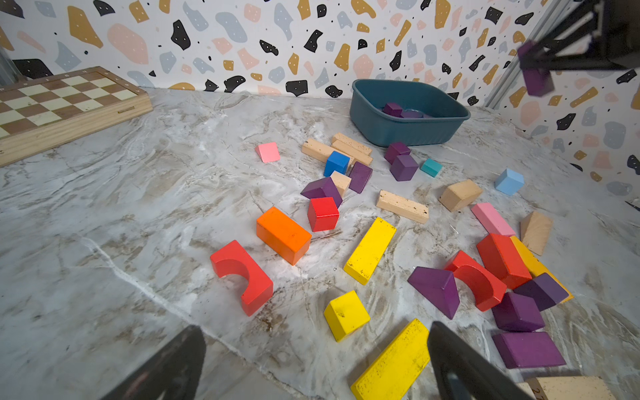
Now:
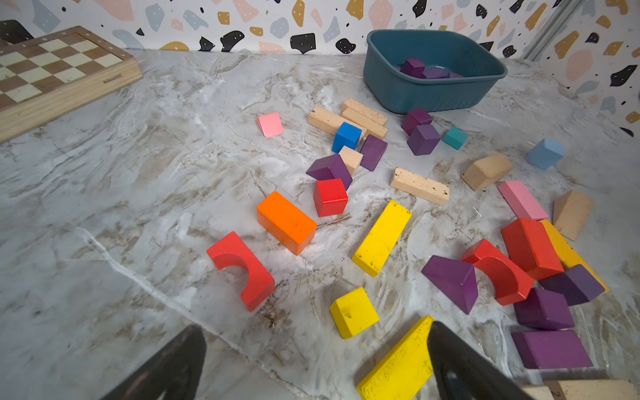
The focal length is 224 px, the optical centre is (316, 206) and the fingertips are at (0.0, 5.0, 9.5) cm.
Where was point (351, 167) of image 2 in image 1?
[341, 189]
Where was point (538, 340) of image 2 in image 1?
[516, 341]
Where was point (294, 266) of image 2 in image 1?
[290, 275]
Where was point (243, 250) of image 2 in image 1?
[244, 256]
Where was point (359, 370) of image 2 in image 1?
[353, 371]
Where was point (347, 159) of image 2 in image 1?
[337, 182]
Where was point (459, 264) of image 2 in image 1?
[440, 272]
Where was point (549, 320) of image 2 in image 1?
[522, 320]
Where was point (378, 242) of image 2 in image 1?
[367, 253]
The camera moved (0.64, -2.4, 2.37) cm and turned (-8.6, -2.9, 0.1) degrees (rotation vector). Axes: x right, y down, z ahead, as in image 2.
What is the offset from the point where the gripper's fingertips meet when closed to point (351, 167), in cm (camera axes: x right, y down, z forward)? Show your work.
Match in image 1: (341, 189)
Lens distortion: small, but non-square pixels can throw off triangulation
Depth by eye: about 28.9 cm
Right of the camera: about 4.6 cm
Down from the camera: about -4.7 cm
Offset = (right, down, depth) - fingertips = (4.6, -4.7, 28.9) - (0.0, 5.0, 9.5) = (4.6, -9.7, 19.4) cm
Between the fingers? no
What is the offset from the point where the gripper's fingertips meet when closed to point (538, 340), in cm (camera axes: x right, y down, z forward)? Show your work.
Match in image 1: (516, 341)
Lens distortion: small
Corrected for the turn = (516, 341) rotated by (8.6, 2.9, -0.1) degrees = (521, 303)
Disparity in y = 303 - 340 = -37 px
Pixels from centre = 303 - 206 = 97 px
Depth = (focal length * move down - pixels from centre * move ahead) / disparity = (224 * (-2.4) - 97 * 2.37) / (-37) = (-537.6 - 229.89) / (-37) = -767.49 / (-37) = 20.7 cm
Right of the camera: about 20.6 cm
Down from the camera: about 11.6 cm
Offset = (right, down, depth) - fingertips = (20.6, 11.6, 20.7) - (0.0, 5.0, 9.5) = (20.6, 6.6, 11.2) cm
Between the fingers? no
